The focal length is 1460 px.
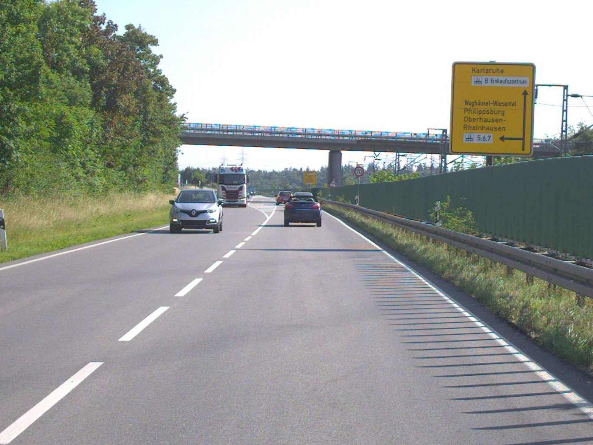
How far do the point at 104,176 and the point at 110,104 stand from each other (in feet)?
15.0

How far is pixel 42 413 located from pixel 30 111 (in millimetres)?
40039

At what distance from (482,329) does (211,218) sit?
122ft

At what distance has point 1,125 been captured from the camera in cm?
5084

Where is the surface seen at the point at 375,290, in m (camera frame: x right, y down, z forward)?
(1.19, 1.02, 21.99)

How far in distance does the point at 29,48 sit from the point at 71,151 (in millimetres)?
12888

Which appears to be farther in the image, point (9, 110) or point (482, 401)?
point (9, 110)

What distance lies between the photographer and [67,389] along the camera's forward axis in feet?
35.9

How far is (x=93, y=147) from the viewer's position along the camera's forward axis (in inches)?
2515

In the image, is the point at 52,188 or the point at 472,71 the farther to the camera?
the point at 52,188

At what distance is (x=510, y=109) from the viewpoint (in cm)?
3961

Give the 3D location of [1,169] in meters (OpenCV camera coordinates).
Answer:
(-10.27, -1.83, 51.37)

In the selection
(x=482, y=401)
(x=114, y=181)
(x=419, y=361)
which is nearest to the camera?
(x=482, y=401)

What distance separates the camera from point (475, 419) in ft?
32.2

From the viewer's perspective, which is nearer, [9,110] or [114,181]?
[9,110]

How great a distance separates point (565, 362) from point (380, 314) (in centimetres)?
482

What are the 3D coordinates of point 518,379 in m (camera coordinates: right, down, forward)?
(1.82, 1.28, 11.98)

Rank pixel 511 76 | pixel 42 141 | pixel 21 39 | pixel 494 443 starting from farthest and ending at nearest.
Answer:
1. pixel 42 141
2. pixel 21 39
3. pixel 511 76
4. pixel 494 443

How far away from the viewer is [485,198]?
28.4 m

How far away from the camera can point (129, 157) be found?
77687 mm

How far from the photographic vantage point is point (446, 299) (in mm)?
20212

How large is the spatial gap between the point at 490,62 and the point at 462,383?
94.7ft

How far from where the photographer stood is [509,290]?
21.1 metres
